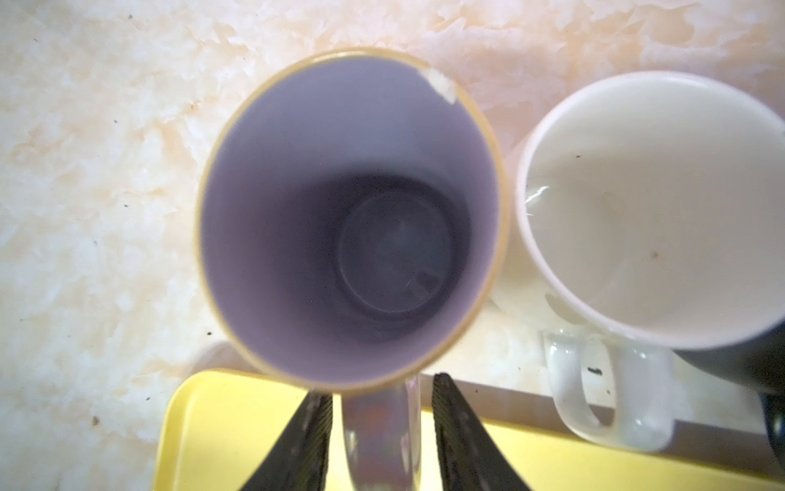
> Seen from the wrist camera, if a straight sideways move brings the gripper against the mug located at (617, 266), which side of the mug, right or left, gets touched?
Left
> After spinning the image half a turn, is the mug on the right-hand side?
No
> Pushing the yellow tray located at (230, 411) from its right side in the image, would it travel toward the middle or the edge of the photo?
The edge
